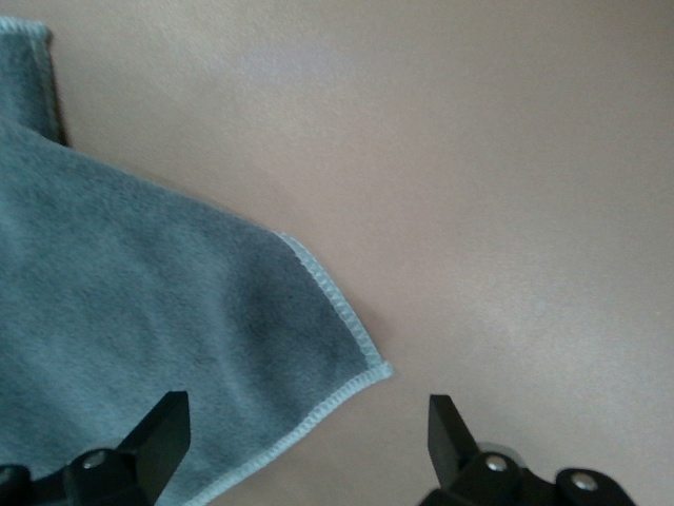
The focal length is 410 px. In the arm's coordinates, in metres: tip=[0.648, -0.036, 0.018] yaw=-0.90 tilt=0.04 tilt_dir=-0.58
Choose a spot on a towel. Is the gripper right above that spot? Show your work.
Towel: pixel (141, 292)
Where the gripper would land: (313, 382)
Offset right in the picture ≈ -0.073 m
Offset up in the picture ≈ 0.044 m
Picture right, in the arm's axes = (cos(yaw), sin(yaw)) = (cos(-0.90), sin(-0.90)) = (0.622, -0.783)
Picture up, in the arm's axes = (-sin(yaw), cos(yaw)) = (0.783, 0.622)
Move = offset right × picture right + offset up × picture up = -0.073 × (0.622, -0.783) + 0.044 × (0.783, 0.622) = (-0.011, 0.085) m
New position = tip + move = (0.648, -0.036) + (-0.011, 0.085) = (0.637, 0.049) m
Length of the move = √((-0.011)² + 0.085²) = 0.086 m
Lined up (within 0.02 m)? 0.086 ≥ 0.02, so no
